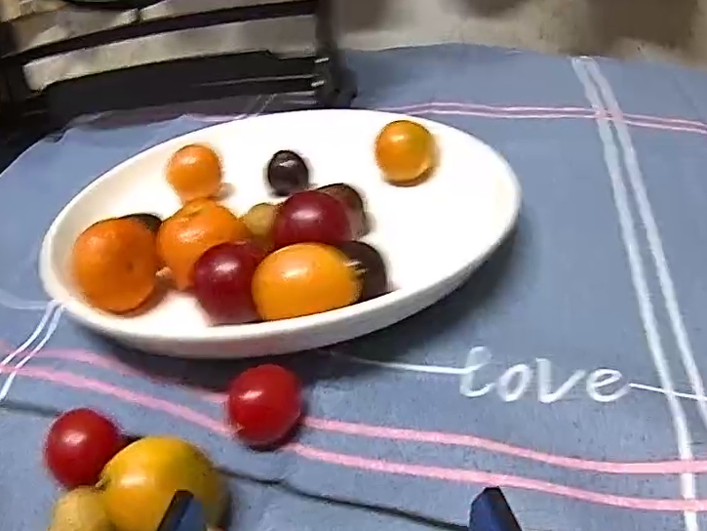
Suppose the picture is mirrored left-to-right. Is the yellow fruit at (146, 473) then to the left or right of the red fruit at (265, 394)?
Right.
If the camera swivels sideways, in which direction, left or right, is the yellow fruit at (146, 473) lost before it is ever centred?
Right.
